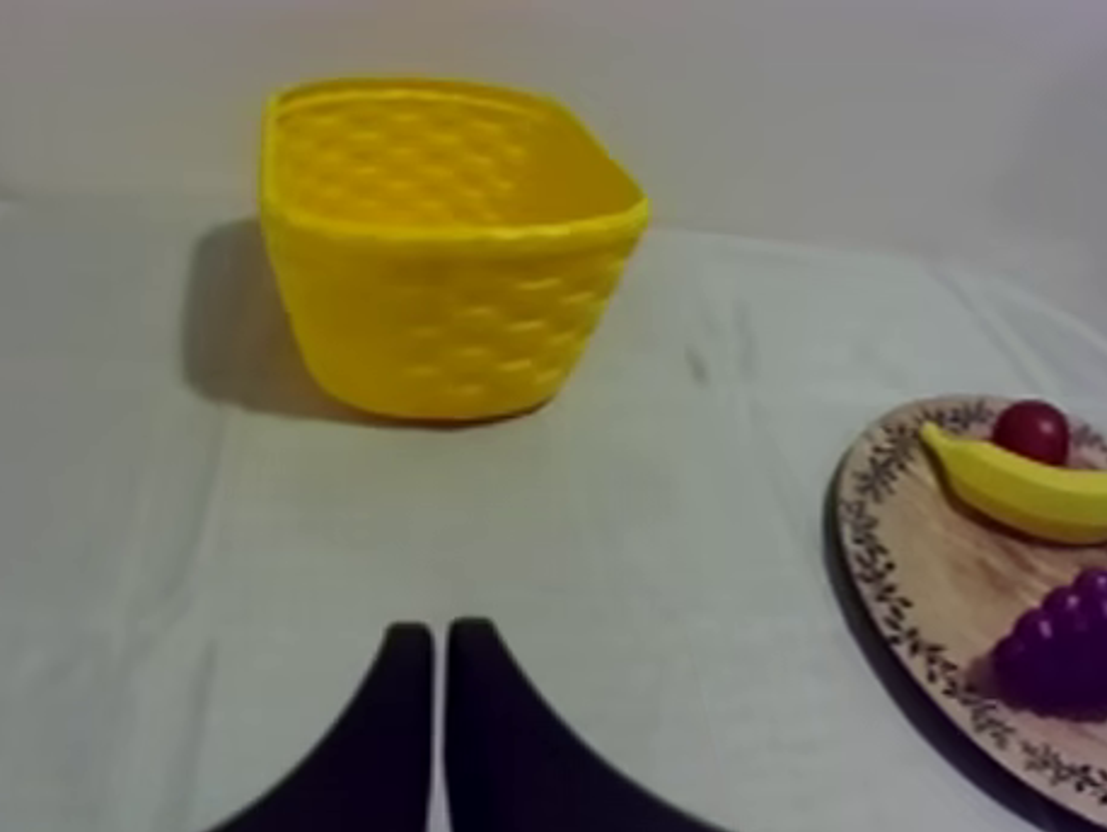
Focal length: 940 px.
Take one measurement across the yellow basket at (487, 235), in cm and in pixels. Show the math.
Physical span ~ 16.9 cm
Edges: (269, 249), (632, 249)
Span in pixels = 632 - 269 = 363 px
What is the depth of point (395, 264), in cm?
39.7
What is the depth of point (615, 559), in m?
0.41
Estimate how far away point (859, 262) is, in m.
0.68
